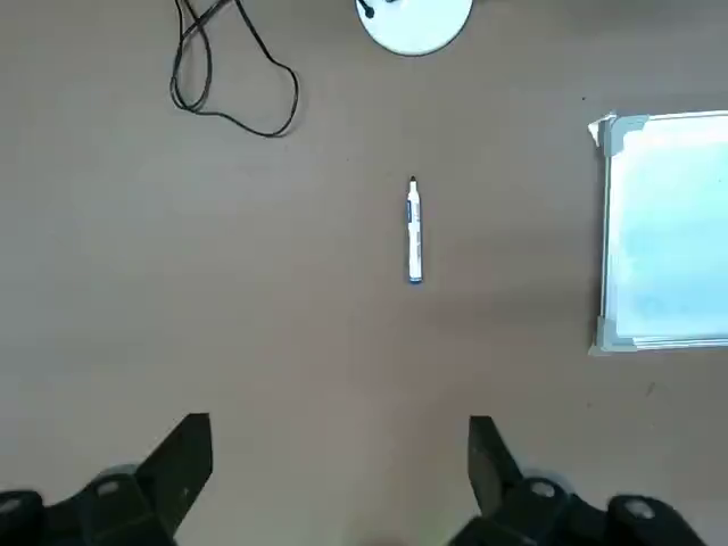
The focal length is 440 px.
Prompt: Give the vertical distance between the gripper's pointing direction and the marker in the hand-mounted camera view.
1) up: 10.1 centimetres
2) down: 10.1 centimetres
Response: 1

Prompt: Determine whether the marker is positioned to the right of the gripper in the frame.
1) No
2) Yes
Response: 2

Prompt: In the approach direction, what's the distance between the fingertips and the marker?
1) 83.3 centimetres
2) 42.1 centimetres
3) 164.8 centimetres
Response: 2

